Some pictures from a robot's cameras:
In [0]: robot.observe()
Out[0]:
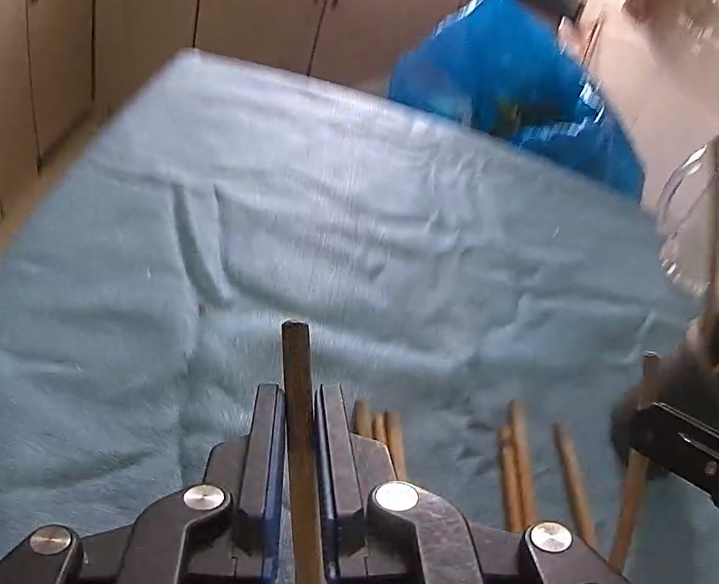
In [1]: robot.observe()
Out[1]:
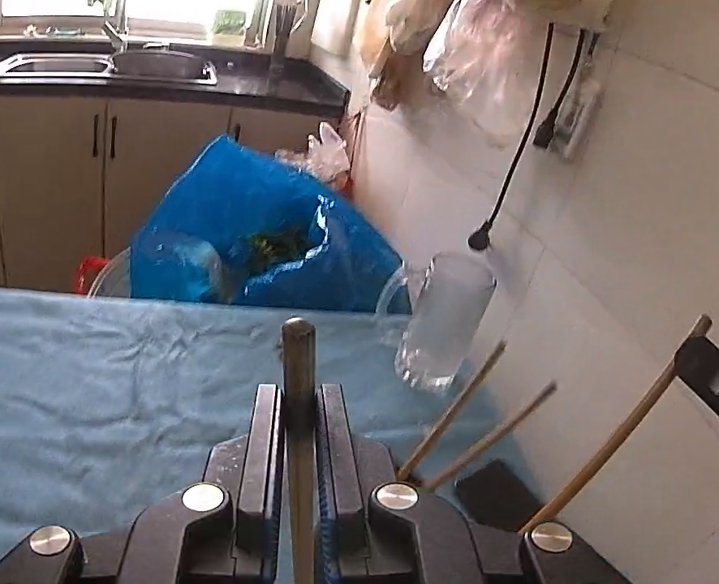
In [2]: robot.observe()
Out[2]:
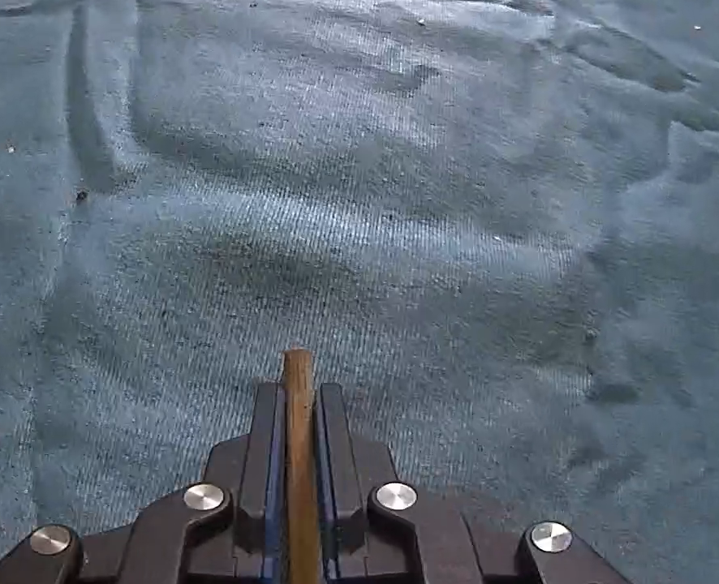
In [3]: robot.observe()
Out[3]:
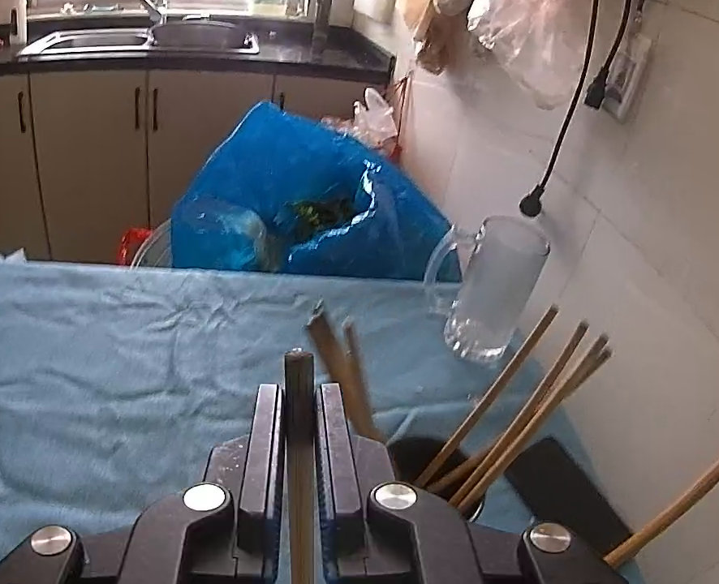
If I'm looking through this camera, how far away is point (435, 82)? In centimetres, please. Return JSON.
{"value_cm": 111.8}
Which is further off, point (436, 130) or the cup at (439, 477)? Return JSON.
{"value": "point (436, 130)"}
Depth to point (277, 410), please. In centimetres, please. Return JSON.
{"value_cm": 11.1}
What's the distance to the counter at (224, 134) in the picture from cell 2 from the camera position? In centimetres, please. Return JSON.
{"value_cm": 15.8}
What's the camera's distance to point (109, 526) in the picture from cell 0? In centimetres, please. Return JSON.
{"value_cm": 18.9}
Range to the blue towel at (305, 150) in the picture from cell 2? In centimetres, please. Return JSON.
{"value_cm": 15.8}
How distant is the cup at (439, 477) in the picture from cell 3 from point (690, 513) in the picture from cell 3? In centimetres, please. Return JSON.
{"value_cm": 36.6}
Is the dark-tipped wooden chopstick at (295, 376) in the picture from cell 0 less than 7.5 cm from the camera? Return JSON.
{"value": false}
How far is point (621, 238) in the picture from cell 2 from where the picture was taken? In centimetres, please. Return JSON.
{"value_cm": 16.2}
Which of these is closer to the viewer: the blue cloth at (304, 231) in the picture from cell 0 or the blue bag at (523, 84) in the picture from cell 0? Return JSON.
{"value": "blue cloth"}
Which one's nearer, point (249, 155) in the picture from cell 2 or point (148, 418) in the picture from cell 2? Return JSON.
{"value": "point (148, 418) in the picture from cell 2"}
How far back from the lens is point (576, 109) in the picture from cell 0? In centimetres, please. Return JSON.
{"value_cm": 67.0}
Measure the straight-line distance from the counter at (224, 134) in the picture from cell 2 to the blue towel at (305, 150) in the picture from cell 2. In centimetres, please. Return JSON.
{"value_cm": 2.8}
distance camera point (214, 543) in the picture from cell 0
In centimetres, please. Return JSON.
{"value_cm": 7.3}
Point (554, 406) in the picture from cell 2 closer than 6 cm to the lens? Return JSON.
{"value": false}
